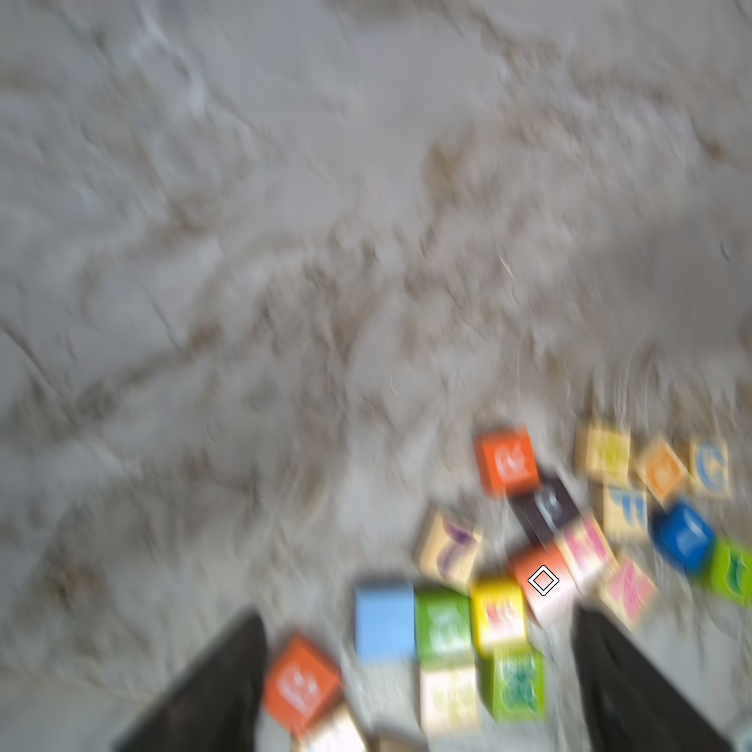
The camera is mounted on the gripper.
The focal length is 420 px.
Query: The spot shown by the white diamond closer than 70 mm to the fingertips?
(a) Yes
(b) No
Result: b
